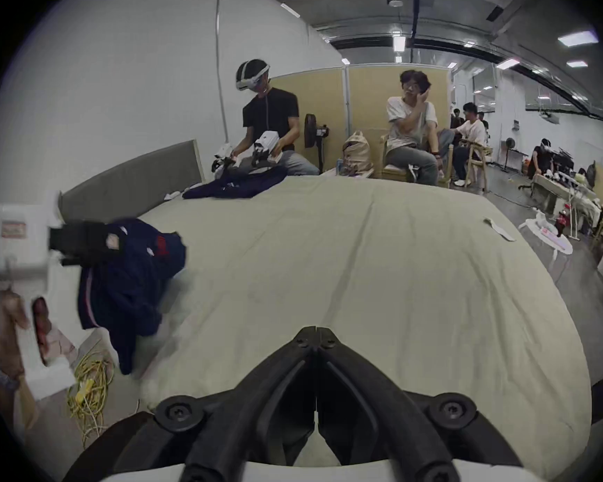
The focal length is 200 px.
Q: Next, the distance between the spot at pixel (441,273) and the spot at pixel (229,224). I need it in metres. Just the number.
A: 0.644
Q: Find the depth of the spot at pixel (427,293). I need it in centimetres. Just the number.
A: 30.7
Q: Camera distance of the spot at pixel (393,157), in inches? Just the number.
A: 52.5
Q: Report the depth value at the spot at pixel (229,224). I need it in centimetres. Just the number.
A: 66.3
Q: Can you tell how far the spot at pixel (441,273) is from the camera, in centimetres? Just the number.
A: 34.1
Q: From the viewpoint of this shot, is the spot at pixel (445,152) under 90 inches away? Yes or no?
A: Yes.
